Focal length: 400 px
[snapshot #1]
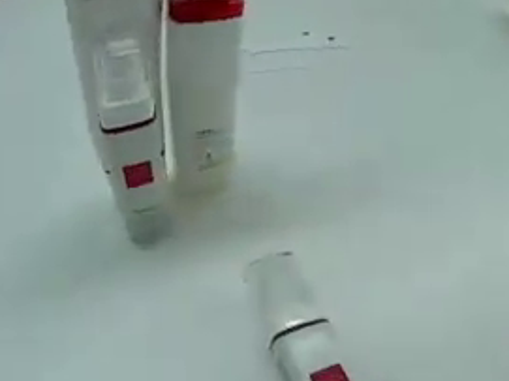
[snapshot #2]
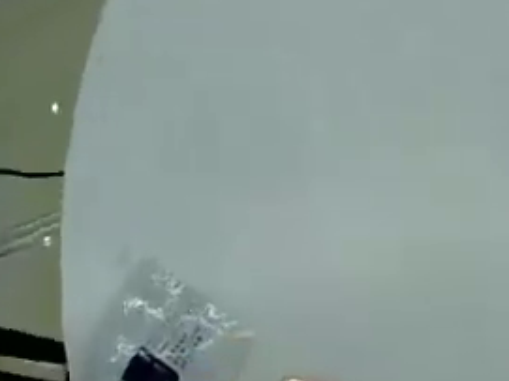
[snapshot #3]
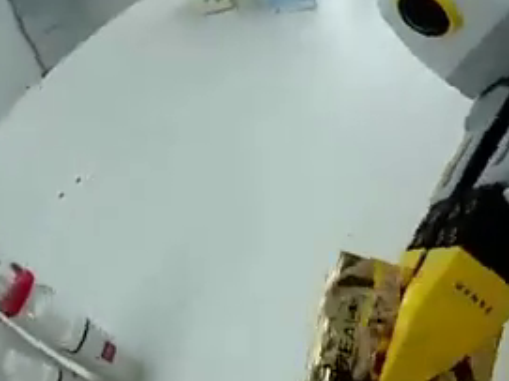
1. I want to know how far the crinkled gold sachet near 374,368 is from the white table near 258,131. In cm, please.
39.3
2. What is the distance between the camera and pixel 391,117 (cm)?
43.2
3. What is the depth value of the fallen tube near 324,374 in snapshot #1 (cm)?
14.9
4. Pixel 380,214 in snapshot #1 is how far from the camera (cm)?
25.5
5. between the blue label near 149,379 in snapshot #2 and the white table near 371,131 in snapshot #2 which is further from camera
white table
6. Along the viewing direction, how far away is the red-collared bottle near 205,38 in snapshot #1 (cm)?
19.0
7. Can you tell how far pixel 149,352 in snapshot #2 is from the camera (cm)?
16.0
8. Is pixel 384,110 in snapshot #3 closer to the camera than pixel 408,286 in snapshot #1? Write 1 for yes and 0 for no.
0
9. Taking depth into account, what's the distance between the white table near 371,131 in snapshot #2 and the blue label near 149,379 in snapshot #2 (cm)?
15.6
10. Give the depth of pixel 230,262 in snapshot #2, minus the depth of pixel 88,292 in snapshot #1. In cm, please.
-3.7
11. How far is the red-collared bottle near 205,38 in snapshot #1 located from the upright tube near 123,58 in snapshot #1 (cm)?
4.5
